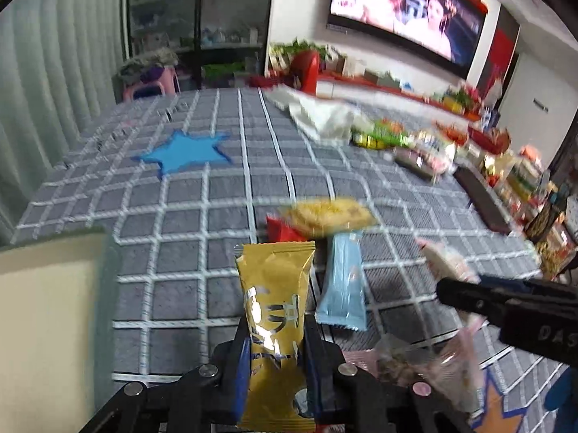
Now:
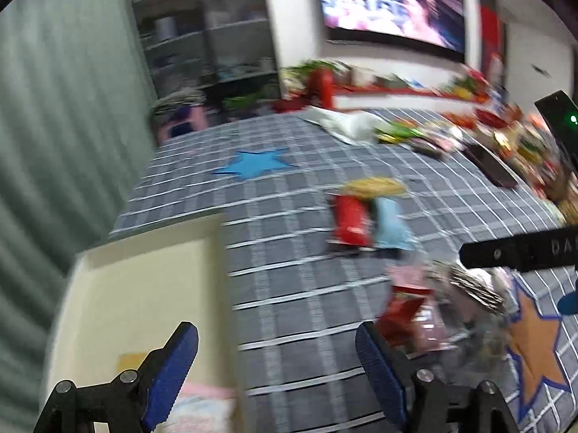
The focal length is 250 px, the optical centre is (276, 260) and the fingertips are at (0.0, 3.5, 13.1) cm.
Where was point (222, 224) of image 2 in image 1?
[118, 241]
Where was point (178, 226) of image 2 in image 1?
[64, 242]
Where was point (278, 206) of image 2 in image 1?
[197, 224]
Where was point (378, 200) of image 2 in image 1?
[332, 239]
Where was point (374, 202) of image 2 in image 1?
[326, 241]
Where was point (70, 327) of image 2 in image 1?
out of view
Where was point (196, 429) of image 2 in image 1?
out of view
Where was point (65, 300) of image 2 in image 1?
out of view
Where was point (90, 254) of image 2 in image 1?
out of view
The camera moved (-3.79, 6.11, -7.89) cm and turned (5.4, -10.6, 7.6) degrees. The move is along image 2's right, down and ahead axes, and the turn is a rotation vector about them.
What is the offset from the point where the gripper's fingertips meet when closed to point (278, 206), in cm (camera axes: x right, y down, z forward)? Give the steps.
Match in image 1: (197, 224)
Lens distortion: small
With the camera's turn undone = (197, 224) rotated by (-5.4, 10.6, -7.6) degrees = (244, 256)
Disparity in y = 256 − 206 = 50 px
Pixels from centre = 256 − 260 = -4 px
Depth = (focal length × move down − pixels from centre × move ahead) / disparity = (250 × 6.11 − (-4) × (-7.89)) / 50 = (1527.5 − 31.56) / 50 = 1495.94 / 50 = 29.9 cm
Right of the camera = (x − centre x) × depth / focal length = (278 − 276) × 29.9 / 250 = 0.2 cm
Down from the camera = (y − centre y) × depth / focal length = (206 − 260) × 29.9 / 250 = -6.5 cm
Offset = (right, down, depth) − fingertips = (0.2, -6.5, 29.9) − (0.0, 3.5, 13.1) = (0.2, -10.0, 16.8) cm
Would closing now pinch that exact spot? no
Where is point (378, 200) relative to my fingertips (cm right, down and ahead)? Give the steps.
Match in image 1: (332, 239)
Lens distortion: too large to triangulate
Estimated depth ≈ 26.5 cm
Right of the camera ≈ 11.9 cm
Down from the camera ≈ -6.9 cm
Offset = (right, down, depth) − fingertips = (11.9, -6.9, 26.5) − (0.0, 3.5, 13.1) = (11.9, -10.4, 13.4) cm
Would closing now pinch that exact spot? no
